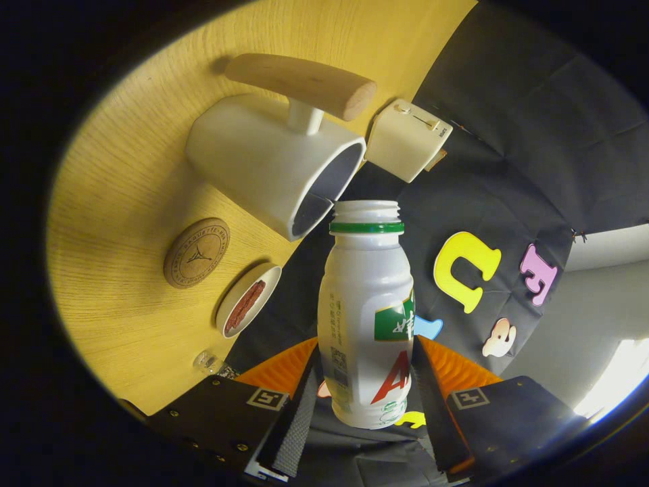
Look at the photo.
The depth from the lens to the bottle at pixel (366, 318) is 0.089 metres.
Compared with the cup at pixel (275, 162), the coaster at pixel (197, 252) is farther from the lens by 0.102 metres.
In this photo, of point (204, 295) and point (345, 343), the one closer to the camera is point (345, 343).
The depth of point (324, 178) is 0.155 metres.
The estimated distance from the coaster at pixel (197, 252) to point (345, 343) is 0.177 metres.
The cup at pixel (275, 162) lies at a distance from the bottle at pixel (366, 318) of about 0.089 metres.
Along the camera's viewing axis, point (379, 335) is 0.090 metres out.
